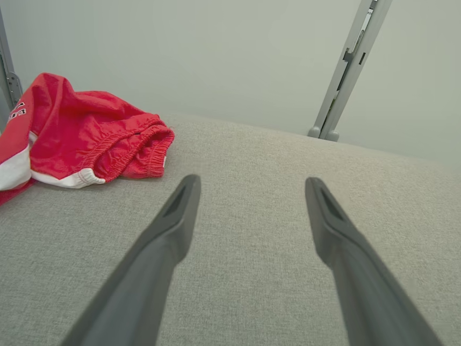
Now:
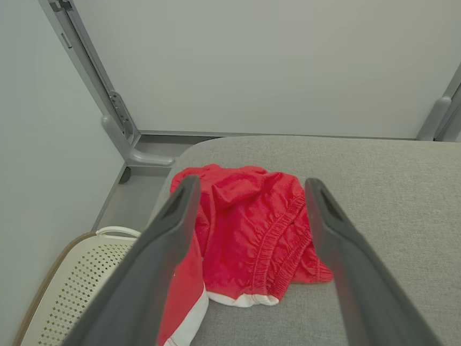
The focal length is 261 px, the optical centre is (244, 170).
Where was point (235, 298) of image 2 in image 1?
[60, 178]
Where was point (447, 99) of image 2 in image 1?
[317, 129]
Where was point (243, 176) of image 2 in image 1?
[104, 97]
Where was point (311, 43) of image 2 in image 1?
[210, 61]
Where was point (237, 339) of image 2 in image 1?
[52, 211]
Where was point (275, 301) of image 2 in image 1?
[102, 180]
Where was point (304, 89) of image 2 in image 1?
[204, 102]
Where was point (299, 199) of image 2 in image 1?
[151, 121]
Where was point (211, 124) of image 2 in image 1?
hidden
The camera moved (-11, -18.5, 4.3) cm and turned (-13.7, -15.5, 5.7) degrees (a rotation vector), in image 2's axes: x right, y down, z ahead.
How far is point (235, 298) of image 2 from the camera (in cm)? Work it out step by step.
In image 1: (60, 178)
Lens distortion: small
Without the rotation = (60, 178) rotated by (13.7, 15.5, -5.7) degrees = (148, 131)
Parallax in y = 131 - 298 = -167 px
Pixels from centre = 131 - 170 = -39 px
Depth = (focal length * move down - pixels from centre * move ahead) / parallax = (261 * (-18.5) - (-39) * 4.3) / (-167) = (-4828.5 - (-167.7)) / (-167) = -4660.8 / (-167) = 27.9 cm
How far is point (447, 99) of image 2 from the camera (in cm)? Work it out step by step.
In image 1: (317, 129)
Lens distortion: too large to triangulate
Depth by eye ~ 71.0 cm
